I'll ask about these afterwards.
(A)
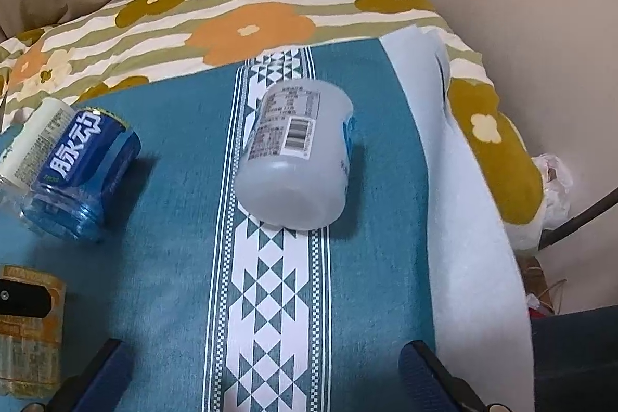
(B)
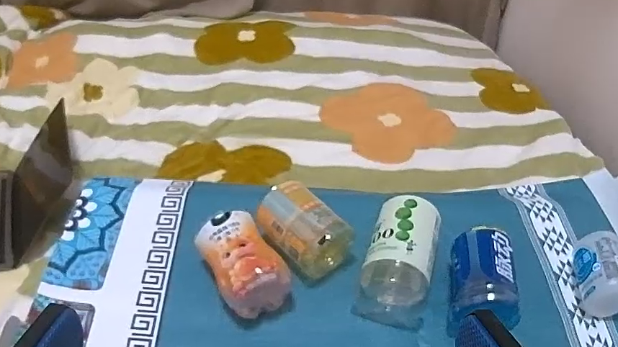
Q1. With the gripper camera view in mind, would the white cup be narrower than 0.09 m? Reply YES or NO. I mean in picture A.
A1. YES

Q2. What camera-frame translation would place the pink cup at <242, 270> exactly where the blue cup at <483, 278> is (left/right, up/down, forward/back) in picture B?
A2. right: 0.201 m, down: 0.011 m, back: 0.011 m

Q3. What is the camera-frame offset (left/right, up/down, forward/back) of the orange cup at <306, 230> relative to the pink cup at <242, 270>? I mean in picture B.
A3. right: 0.053 m, up: 0.028 m, forward: 0.037 m

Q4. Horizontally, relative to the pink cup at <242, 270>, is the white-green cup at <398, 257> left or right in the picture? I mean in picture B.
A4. right

